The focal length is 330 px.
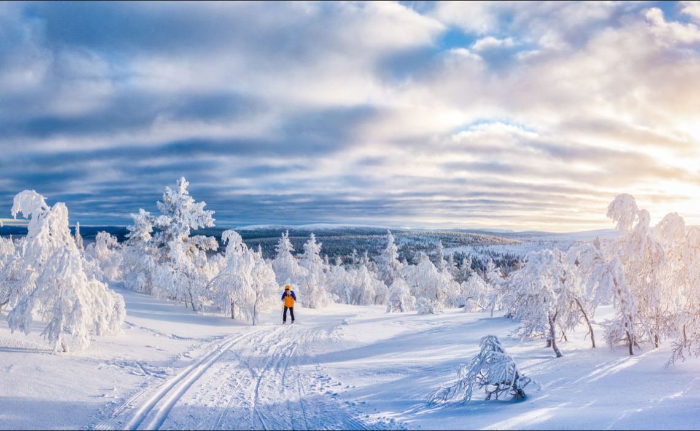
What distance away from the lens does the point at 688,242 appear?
10.2 m

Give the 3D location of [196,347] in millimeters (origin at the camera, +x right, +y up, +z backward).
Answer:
(-5855, -5033, -12727)

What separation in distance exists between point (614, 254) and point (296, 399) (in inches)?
427

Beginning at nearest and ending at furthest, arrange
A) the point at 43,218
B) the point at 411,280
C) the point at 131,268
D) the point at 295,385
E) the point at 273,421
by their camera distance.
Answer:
the point at 273,421 → the point at 295,385 → the point at 43,218 → the point at 131,268 → the point at 411,280

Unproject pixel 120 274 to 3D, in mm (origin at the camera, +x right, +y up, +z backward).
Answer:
(-33081, -8524, -47906)

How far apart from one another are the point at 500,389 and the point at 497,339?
3.21 feet

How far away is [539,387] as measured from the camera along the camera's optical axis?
7.38 metres

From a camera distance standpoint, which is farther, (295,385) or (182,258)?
(182,258)

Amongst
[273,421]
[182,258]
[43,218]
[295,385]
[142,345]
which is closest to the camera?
[273,421]

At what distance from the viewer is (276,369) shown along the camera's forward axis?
9.70 meters

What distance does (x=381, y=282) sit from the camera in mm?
54625

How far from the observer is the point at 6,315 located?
1249cm

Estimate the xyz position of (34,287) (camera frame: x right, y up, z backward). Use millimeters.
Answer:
(-9679, -2192, -10203)

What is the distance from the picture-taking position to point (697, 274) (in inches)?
371

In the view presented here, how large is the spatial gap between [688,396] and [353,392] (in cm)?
690

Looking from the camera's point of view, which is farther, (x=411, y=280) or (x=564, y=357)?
(x=411, y=280)

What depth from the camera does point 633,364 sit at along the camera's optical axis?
931 cm

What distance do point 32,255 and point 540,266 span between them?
15.4 meters

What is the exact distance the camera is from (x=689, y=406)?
6.21 m

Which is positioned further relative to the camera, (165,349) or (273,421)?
(165,349)

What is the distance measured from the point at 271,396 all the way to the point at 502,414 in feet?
15.7

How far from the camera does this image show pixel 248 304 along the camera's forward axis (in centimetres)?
1950

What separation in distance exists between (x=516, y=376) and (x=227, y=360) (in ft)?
27.2
